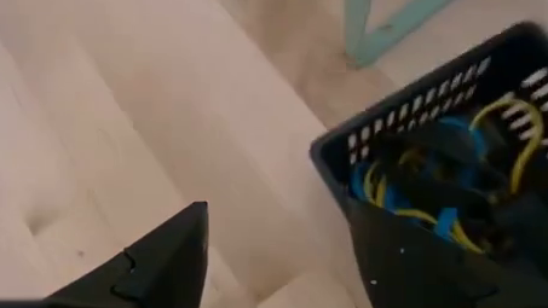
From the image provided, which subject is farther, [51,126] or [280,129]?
[51,126]

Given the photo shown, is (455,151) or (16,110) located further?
(16,110)

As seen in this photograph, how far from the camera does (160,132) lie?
24.5cm

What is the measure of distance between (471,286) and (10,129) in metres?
0.29

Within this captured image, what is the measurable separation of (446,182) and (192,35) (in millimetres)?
175

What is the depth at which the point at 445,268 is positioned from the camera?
0.229 feet

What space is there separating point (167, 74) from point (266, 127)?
0.08 m

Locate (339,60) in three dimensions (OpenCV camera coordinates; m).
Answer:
(0.039, -0.056, 0.239)

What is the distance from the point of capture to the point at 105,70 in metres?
0.26

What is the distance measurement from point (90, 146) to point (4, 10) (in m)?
0.14

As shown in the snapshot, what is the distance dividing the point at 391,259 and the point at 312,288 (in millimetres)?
140

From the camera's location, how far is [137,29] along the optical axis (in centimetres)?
26.2

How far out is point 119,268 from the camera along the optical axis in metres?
0.07

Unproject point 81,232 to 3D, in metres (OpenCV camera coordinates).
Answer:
(-0.121, 0.049, 0.239)

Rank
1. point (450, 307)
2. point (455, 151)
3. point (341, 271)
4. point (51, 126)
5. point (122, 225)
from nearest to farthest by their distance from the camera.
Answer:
point (450, 307) < point (455, 151) < point (341, 271) < point (122, 225) < point (51, 126)

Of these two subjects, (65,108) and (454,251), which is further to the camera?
(65,108)

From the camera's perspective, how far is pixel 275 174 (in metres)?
0.23

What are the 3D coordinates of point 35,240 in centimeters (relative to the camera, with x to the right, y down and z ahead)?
(-15.3, 5.6, 24.2)

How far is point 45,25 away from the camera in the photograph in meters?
0.27

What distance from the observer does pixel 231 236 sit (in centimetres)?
22.7

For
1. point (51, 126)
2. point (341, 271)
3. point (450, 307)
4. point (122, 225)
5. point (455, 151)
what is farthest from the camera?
point (51, 126)

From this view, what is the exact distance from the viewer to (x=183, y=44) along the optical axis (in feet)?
0.84

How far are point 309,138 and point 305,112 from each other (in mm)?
16
